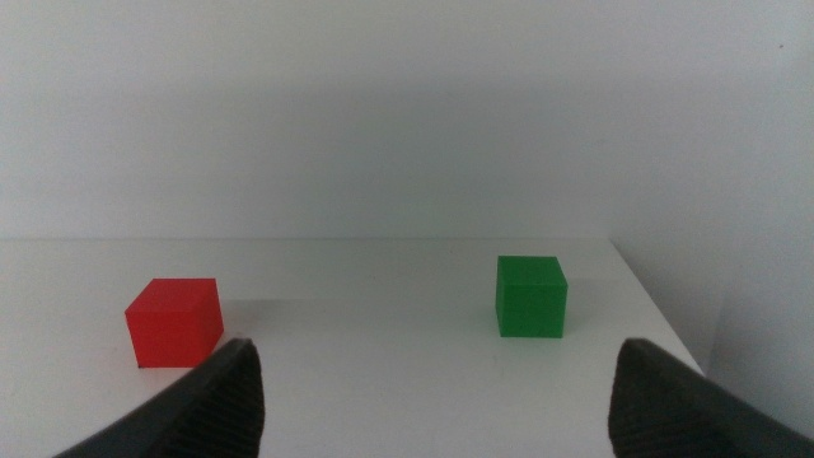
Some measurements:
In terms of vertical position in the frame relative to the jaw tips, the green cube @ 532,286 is further up.
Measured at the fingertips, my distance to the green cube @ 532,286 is 34.6 cm.
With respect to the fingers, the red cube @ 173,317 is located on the left.
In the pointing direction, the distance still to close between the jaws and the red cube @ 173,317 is 27.8 cm.
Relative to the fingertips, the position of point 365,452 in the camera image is lower.
